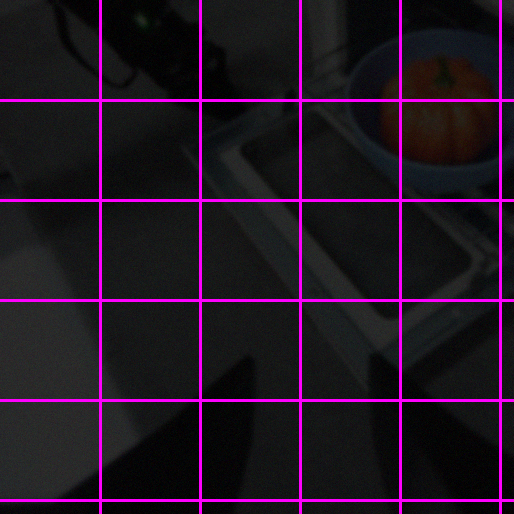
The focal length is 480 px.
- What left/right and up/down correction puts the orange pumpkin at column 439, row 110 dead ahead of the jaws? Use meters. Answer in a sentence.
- Depth aside, aligning with the orange pumpkin at column 439, row 110 needs a move of 0.085 m to the right and 0.046 m up.
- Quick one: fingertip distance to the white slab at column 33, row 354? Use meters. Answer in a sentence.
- The separation between the fingertips and the white slab at column 33, row 354 measures 0.358 m.
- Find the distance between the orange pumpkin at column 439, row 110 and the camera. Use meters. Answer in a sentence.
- The orange pumpkin at column 439, row 110 is at a depth of 0.316 m.
